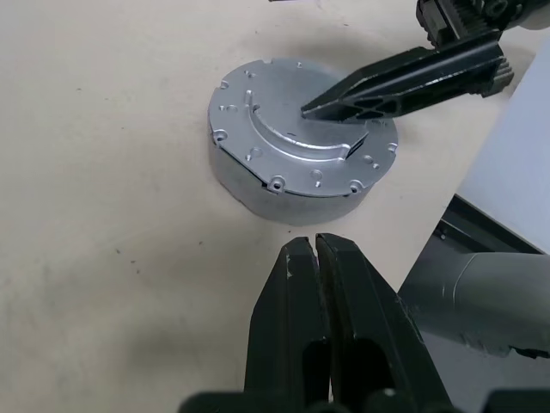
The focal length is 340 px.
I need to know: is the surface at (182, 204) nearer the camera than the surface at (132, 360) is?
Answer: No
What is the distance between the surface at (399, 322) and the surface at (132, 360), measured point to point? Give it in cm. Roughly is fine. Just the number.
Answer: 10
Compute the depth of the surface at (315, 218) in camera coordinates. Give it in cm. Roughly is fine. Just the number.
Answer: 16
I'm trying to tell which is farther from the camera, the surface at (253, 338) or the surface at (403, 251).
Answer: surface at (403, 251)
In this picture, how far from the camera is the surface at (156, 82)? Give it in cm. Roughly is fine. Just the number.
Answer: 20
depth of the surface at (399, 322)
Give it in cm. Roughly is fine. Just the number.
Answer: 6
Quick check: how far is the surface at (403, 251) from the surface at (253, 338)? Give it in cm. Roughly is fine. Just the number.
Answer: 13
